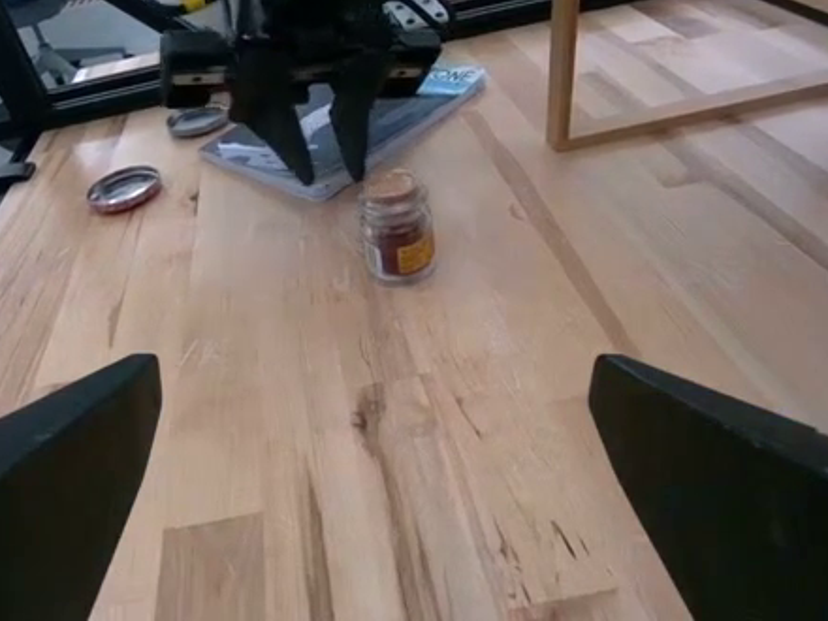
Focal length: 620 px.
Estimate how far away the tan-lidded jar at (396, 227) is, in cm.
35.2
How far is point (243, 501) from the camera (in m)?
0.268
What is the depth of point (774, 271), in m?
0.314
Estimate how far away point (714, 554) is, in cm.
8.0
